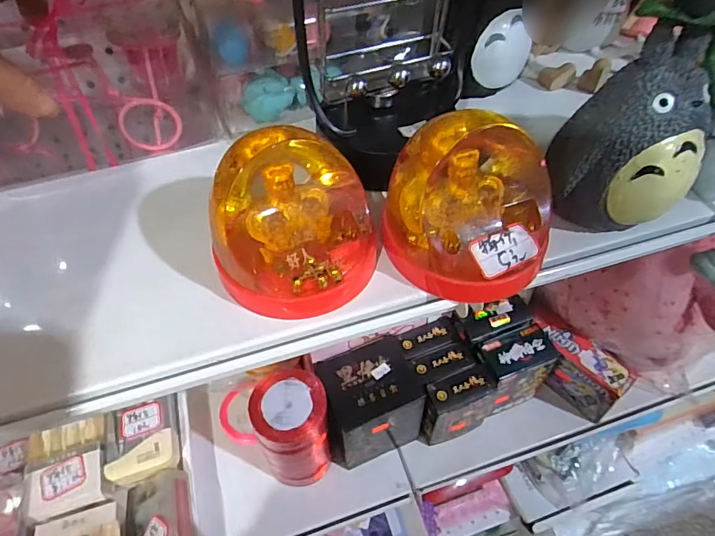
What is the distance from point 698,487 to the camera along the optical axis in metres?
1.044

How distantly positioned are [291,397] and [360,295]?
286mm

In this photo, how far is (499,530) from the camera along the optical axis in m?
1.146

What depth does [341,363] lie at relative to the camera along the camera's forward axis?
1.796 ft

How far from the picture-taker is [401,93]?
349 mm

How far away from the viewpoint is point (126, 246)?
0.982 ft

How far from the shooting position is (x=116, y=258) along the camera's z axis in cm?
29.2

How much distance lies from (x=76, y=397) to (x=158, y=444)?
36.7 centimetres

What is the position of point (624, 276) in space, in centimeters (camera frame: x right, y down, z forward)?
(28.5, 0.9, 50.1)

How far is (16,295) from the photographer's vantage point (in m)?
0.277

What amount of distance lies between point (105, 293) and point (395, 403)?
33.7 cm

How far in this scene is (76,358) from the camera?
9.68 inches

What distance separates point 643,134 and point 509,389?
1.330 feet

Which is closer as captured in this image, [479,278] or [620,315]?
[479,278]

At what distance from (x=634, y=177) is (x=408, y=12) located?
210 millimetres

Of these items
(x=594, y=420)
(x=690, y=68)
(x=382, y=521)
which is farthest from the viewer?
(x=382, y=521)

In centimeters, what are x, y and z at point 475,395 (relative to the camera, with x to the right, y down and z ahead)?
(13.8, 14.9, 54.7)

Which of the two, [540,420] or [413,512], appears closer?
[540,420]

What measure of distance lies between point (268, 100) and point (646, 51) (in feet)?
0.828

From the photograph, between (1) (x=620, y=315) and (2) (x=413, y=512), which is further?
(2) (x=413, y=512)

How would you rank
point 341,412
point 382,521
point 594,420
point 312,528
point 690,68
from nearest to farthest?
point 690,68 → point 341,412 → point 312,528 → point 594,420 → point 382,521

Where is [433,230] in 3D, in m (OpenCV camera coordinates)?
(0.043, -0.021, 0.264)

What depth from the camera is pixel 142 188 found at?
0.338 metres
